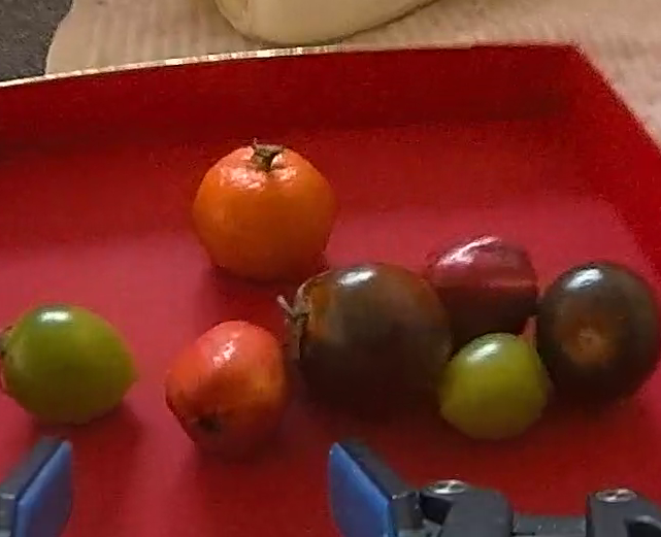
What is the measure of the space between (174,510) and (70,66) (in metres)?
0.197

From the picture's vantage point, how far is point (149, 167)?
0.847 ft

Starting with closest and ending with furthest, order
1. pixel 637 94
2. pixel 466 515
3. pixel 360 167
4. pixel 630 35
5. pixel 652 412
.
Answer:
pixel 466 515, pixel 652 412, pixel 360 167, pixel 637 94, pixel 630 35

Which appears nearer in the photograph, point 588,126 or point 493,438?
point 493,438

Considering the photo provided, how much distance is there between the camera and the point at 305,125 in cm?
27.3

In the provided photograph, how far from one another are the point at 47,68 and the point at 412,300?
19.4cm

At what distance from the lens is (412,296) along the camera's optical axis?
0.606ft

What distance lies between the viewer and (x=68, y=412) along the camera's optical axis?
17.9cm

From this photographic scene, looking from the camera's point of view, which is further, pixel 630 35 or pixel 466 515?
pixel 630 35

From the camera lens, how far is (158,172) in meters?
0.256

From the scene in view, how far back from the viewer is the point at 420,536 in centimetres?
10.1

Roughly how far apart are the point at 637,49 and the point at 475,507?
284mm

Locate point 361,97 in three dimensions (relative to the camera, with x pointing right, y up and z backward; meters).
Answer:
(0.012, 0.061, -0.271)

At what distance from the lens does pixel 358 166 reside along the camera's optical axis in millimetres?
265

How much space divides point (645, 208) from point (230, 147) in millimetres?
145

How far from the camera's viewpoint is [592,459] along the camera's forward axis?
0.191 metres

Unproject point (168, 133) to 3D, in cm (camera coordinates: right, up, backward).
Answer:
(-5.6, 4.8, -26.3)

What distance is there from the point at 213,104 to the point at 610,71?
175 mm

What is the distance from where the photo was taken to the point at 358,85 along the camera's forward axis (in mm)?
268

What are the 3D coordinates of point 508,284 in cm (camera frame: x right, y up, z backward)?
(4.7, -0.4, -19.6)

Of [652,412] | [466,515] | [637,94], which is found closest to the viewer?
[466,515]

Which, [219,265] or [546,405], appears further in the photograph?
[219,265]

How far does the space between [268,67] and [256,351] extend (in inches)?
4.68
